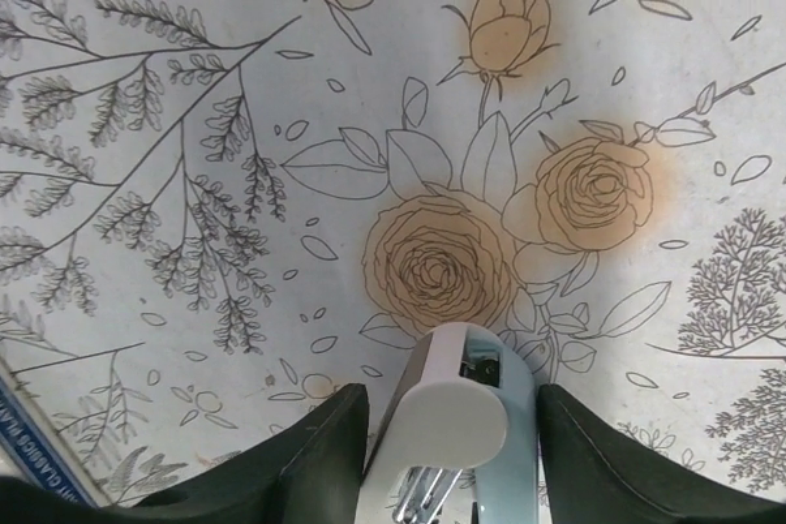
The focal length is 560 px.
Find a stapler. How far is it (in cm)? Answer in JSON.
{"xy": [459, 424], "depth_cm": 12.6}
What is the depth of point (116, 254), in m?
0.150
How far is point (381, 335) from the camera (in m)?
0.150
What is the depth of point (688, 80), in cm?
11.4
